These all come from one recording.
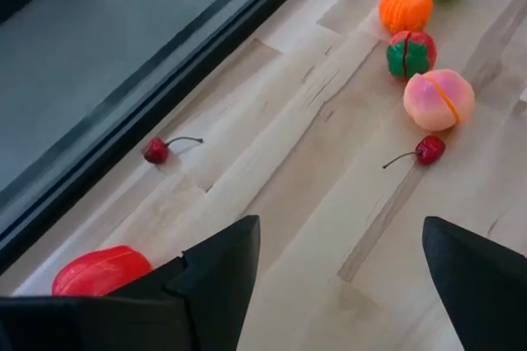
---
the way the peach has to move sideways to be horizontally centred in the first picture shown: left.
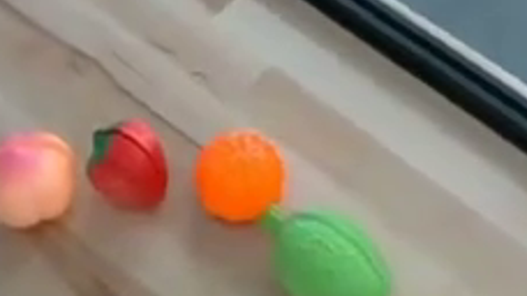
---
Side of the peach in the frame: left.
